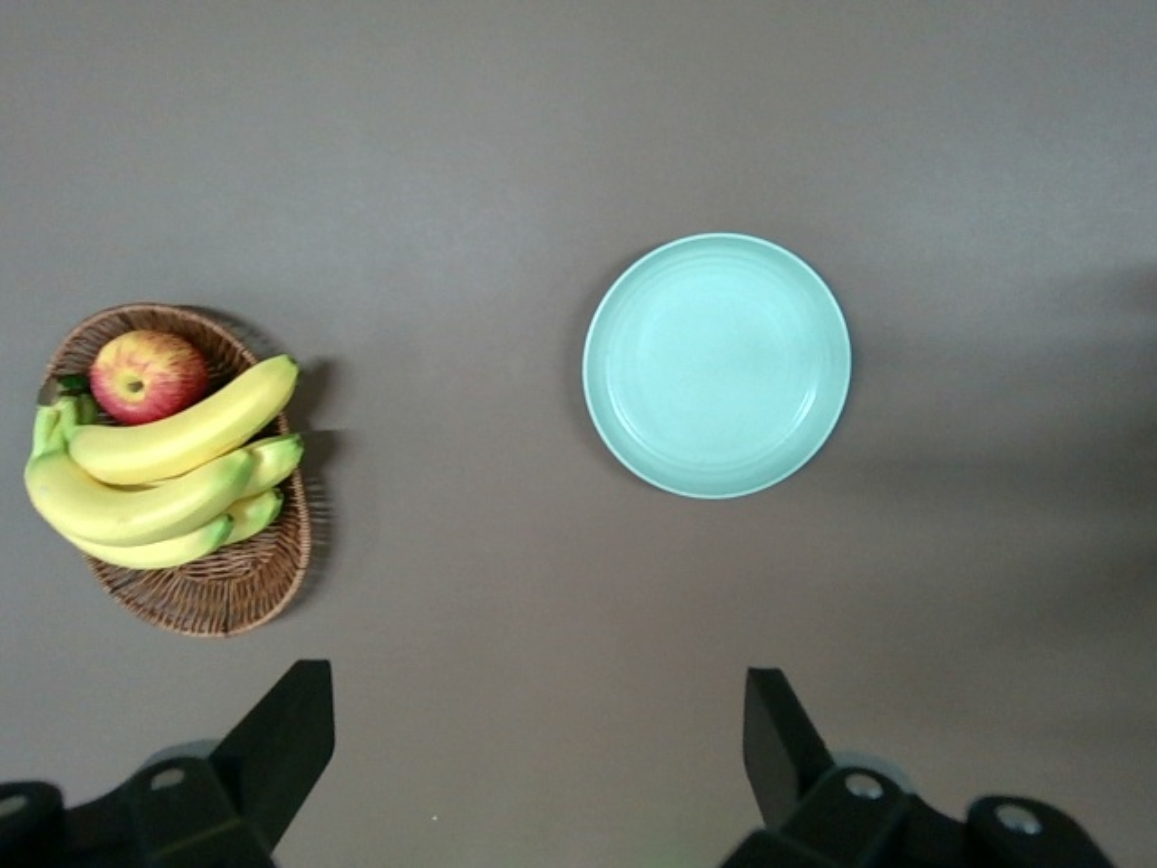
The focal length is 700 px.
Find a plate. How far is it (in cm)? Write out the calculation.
Pixel: (716, 357)
Edge pixels: (583, 366), (850, 366)
Span in pixels = 850 - 583 = 267 px
Actual span ≈ 19.9 cm
Distance = focal length · actual span / span in pixels = 700 · 19.9 / 267 = 52.2 cm
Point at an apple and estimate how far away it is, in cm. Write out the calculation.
Pixel: (147, 375)
Edge pixels: (127, 332), (168, 415)
Span in pixels = √((168 - 127)² + (415 - 332)²) = 93 px
Actual span ≈ 6.6 cm
Distance = focal length · actual span / span in pixels = 700 · 6.6 / 93 = 49.7 cm
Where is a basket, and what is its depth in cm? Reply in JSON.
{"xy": [235, 588], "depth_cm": 60.4}
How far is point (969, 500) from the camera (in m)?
0.558
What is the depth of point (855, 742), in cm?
61.0
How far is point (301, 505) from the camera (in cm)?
56.0
